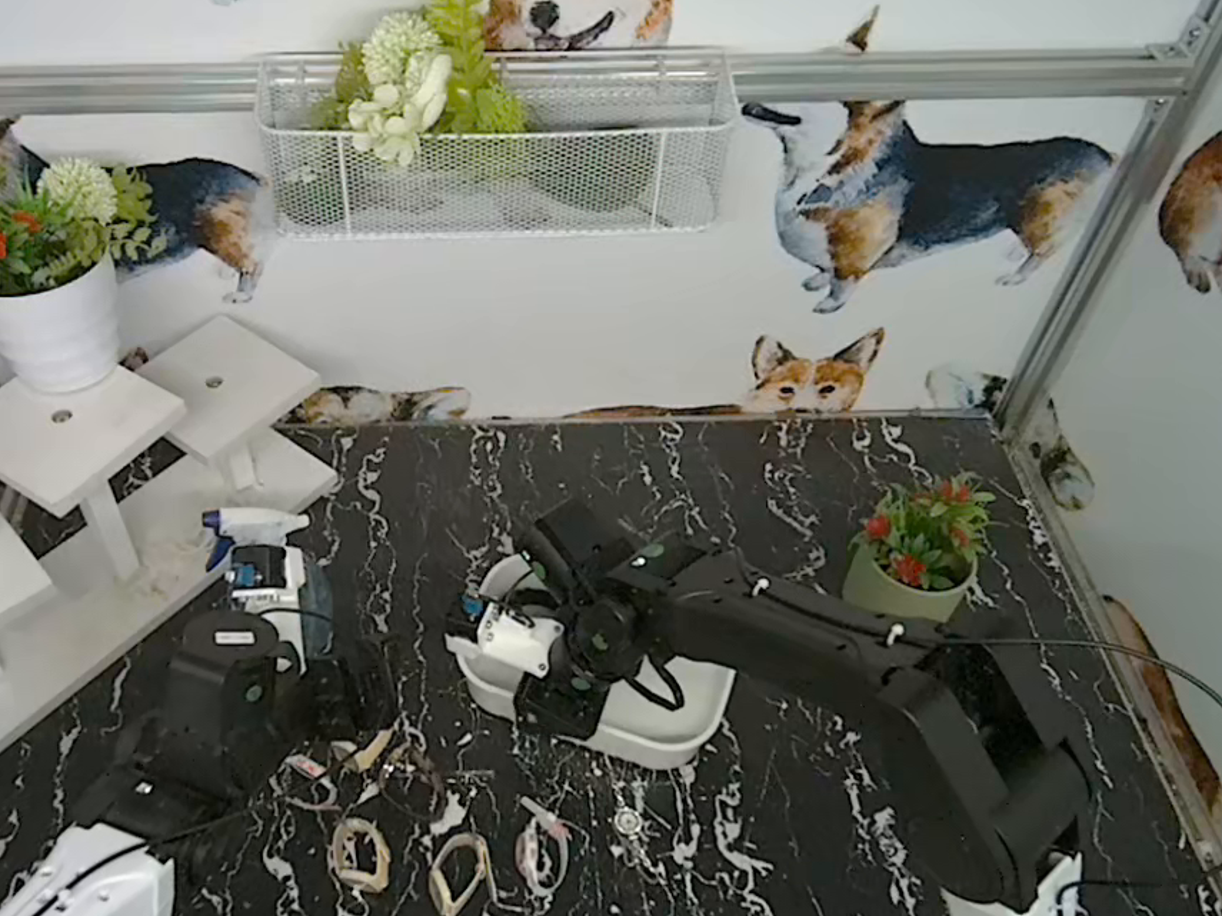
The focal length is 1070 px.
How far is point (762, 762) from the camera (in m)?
0.970
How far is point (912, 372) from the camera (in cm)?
124.9
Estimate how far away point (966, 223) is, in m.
1.099
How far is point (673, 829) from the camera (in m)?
0.928
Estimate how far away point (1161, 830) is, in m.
0.928
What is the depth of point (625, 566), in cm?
73.7
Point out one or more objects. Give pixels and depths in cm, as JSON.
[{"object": "large white pot red flowers", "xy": [33, 262], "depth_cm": 86.1}, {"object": "beige slim strap watch", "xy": [452, 903], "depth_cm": 85.7}, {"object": "white tiered plant stand", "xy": [112, 490], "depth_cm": 101.3}]
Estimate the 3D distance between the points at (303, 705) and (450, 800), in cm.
26.0
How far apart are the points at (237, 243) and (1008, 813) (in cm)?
86.6
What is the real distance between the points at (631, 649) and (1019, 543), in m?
0.619
